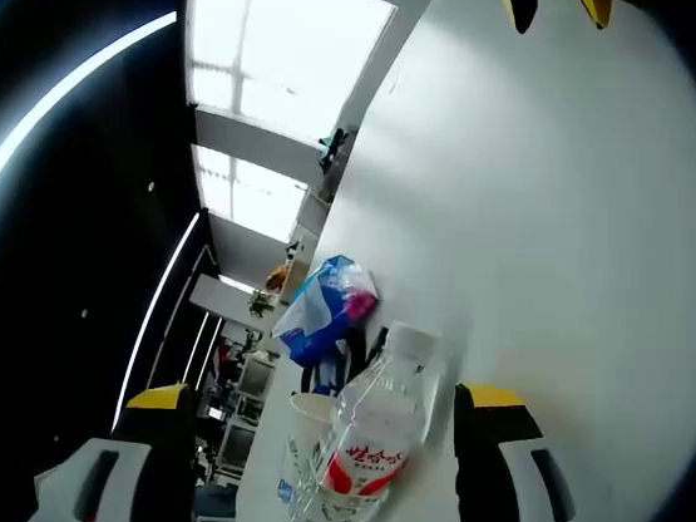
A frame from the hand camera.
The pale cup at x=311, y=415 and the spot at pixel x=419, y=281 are 0.154 m apart.
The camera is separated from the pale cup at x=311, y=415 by 0.187 m.
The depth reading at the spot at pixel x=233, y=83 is 2.163 m.
